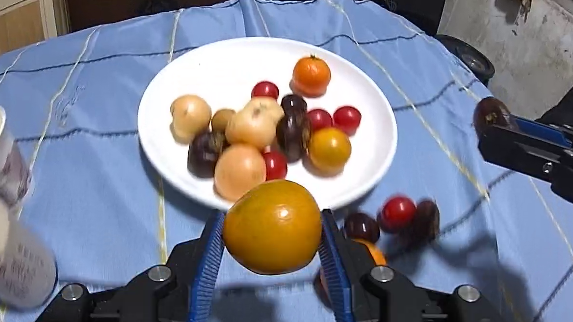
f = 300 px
Would the blue striped cloth located at (82, 165) have to move leftward in the picture to reach its centre? Answer in JSON. Answer: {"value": "no"}
If this photo were flipped top to bottom, would the red fruit located at (397, 213) appear to the left or right of the orange fruit located at (273, 225)? Answer in JSON. Answer: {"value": "right"}
Between the orange fruit located at (273, 225) and the red fruit located at (397, 213), which has the smaller pixel column number, counting from the image's left edge: the red fruit located at (397, 213) or the orange fruit located at (273, 225)? Answer in JSON. Answer: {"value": "the orange fruit"}
Would the right arm have the shorter reach to the blue striped cloth located at (82, 165), if arms stood at the photo's left and right edges? Answer in JSON. Answer: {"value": "no"}
